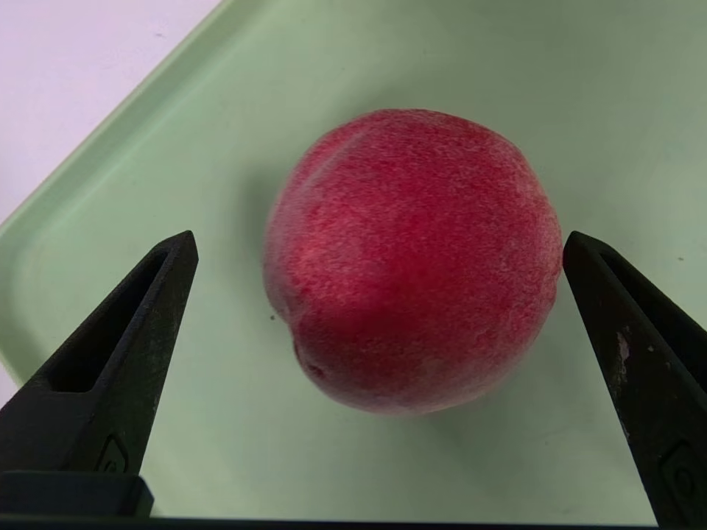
Q: Judging by depth only, is the spot at x=6, y=205 nearer to the viewer than the spot at x=382, y=118?
A: No
Q: Relative to the camera, is the spot at x=635, y=276 nearer than the spot at x=328, y=98?
A: Yes
Q: Pick the farther one: the spot at x=702, y=210 or the spot at x=606, y=361.
A: spot at x=702, y=210
Q: I want to know how far the spot at x=665, y=501 is from the spot at x=635, y=276. Answer in cm.
A: 4.1
Q: What is the distance between the camera and the spot at x=665, y=501, in cm?
A: 7.9
Q: What is the Euclidean distance between the spot at x=606, y=361 and the spot at x=702, y=210, in cm?
A: 7.6
